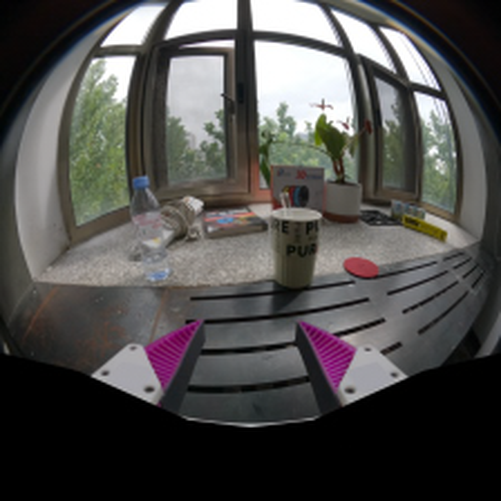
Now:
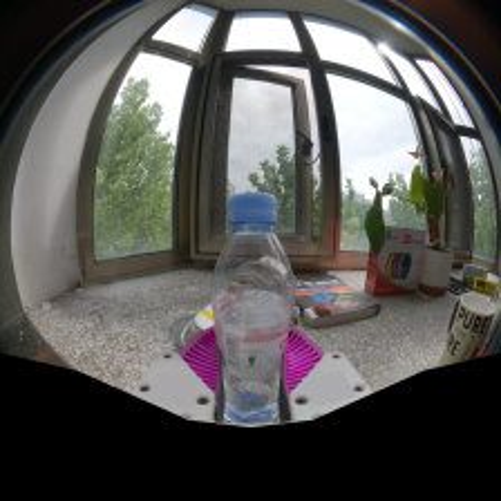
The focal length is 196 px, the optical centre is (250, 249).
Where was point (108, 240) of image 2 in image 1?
[83, 209]
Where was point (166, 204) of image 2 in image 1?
[121, 172]
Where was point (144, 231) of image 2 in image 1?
[109, 195]
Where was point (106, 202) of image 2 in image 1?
[78, 182]
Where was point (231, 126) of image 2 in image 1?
[167, 101]
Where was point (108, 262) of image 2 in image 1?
[85, 225]
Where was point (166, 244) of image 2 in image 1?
[125, 202]
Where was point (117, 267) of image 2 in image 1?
[92, 227]
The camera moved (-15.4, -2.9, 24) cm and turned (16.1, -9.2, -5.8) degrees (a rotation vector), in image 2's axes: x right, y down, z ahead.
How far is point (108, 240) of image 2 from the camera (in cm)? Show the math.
Match in image 1: (83, 209)
Lens distortion: too large to triangulate
Estimated depth: about 57.1 cm
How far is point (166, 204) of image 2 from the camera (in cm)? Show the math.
Match in image 1: (121, 172)
Lens distortion: too large to triangulate
Estimated depth: about 76.9 cm
